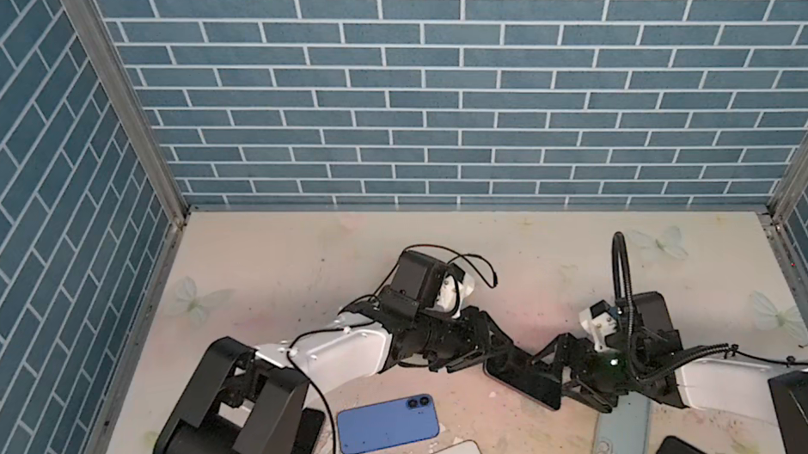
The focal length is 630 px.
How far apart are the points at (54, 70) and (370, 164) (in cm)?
51.1
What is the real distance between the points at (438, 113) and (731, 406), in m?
0.69
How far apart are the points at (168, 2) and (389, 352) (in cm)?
65.4
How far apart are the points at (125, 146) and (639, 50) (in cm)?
88.4
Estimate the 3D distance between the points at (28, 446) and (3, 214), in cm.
30.7
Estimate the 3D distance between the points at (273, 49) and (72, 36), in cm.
29.0
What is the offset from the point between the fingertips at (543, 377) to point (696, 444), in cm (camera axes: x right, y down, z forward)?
22.2, 9.4, -2.7
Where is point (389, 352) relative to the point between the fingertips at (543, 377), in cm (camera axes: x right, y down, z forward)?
-20.8, -7.2, -25.1
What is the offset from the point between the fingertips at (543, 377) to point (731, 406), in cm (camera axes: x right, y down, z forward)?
14.6, -2.7, -32.1
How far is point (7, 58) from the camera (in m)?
0.80
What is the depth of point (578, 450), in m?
0.93
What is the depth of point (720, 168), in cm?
119.6
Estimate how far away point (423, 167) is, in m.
1.20
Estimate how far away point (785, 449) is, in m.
0.54
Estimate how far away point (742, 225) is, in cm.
122.5
